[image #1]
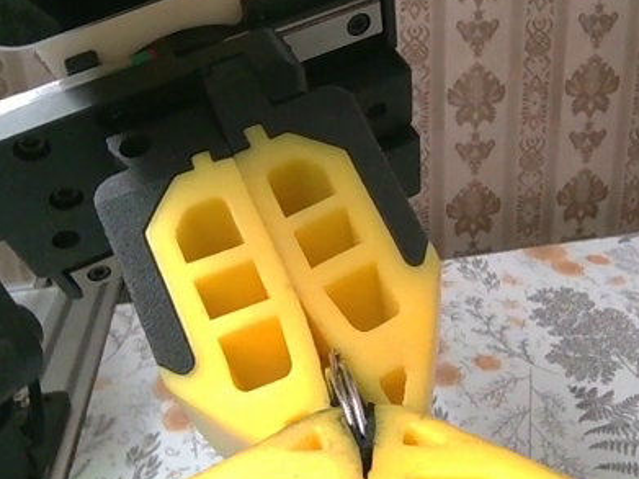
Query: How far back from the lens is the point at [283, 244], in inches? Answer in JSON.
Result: {"answer_in": 4.5}
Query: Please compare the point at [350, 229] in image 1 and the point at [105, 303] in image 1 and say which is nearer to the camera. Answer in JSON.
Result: {"answer": "point at [350, 229] in image 1"}
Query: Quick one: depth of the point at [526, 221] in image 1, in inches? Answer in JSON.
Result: {"answer_in": 30.3}
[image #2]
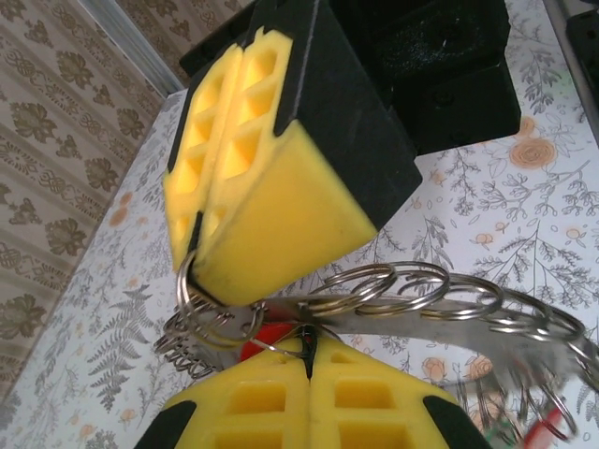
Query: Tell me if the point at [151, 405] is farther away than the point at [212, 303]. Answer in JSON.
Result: {"answer": true}
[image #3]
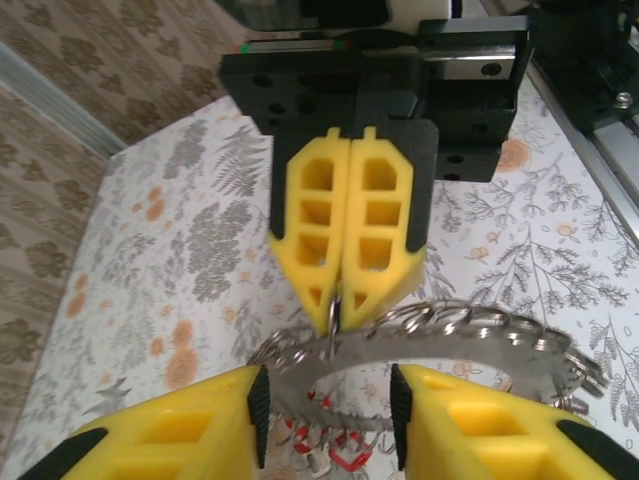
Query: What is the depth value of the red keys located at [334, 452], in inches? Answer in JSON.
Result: {"answer_in": 11.8}
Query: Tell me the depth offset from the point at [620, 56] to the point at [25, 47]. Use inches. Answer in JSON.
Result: {"answer_in": 11.7}
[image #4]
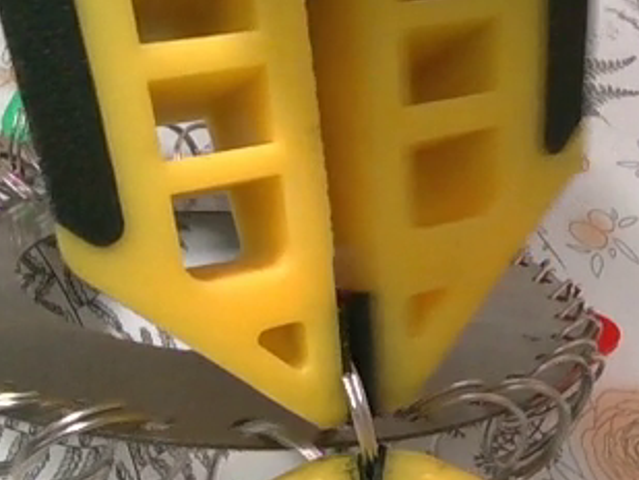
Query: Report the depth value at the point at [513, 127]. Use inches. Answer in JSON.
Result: {"answer_in": 3.3}
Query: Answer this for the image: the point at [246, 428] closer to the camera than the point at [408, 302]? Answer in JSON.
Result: {"answer": false}
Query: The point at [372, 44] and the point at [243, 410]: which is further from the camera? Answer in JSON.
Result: {"answer": "point at [243, 410]"}
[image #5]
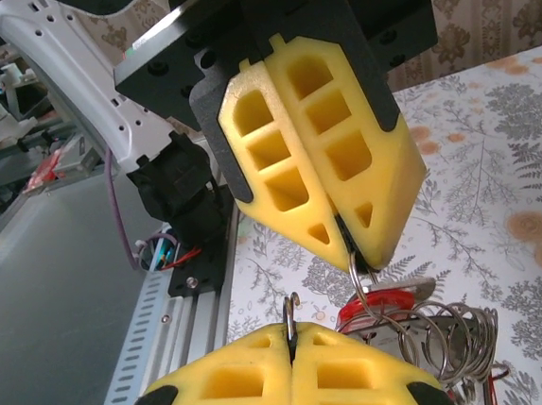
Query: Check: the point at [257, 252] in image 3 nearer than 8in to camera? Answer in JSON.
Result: {"answer": false}
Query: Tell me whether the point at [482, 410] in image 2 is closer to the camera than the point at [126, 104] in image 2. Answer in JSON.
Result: {"answer": true}
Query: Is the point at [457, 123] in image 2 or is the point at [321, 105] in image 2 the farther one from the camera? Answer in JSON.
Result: {"answer": "point at [457, 123] in image 2"}
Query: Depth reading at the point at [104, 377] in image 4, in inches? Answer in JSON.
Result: {"answer_in": 5.0}
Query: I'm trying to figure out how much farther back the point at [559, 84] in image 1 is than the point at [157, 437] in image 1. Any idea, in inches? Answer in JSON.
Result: {"answer_in": 9.1}
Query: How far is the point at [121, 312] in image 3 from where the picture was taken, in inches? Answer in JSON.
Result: {"answer_in": 20.4}
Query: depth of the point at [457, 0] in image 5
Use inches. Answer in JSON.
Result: {"answer_in": 24.1}
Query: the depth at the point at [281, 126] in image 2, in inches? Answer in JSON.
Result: {"answer_in": 2.8}
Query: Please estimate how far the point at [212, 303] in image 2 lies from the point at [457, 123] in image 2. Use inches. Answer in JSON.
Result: {"answer_in": 3.5}
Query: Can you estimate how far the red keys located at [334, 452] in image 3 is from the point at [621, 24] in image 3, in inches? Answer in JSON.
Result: {"answer_in": 17.6}
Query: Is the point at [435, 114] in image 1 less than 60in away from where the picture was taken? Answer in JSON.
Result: {"answer": true}
